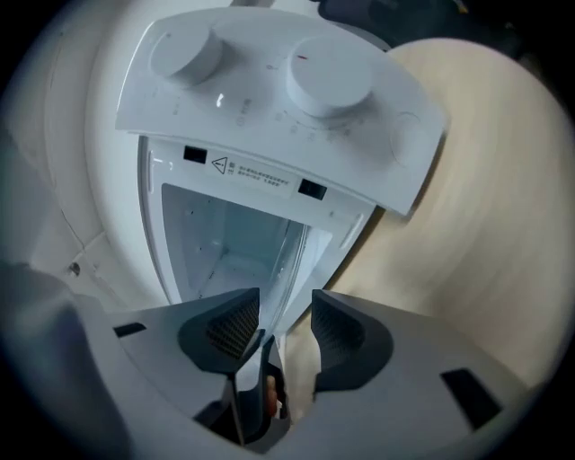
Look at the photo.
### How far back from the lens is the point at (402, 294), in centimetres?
8.3

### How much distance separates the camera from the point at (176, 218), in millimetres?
141

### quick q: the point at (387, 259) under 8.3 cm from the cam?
No

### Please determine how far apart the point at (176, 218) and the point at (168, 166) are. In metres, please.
0.071

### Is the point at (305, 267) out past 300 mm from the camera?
No

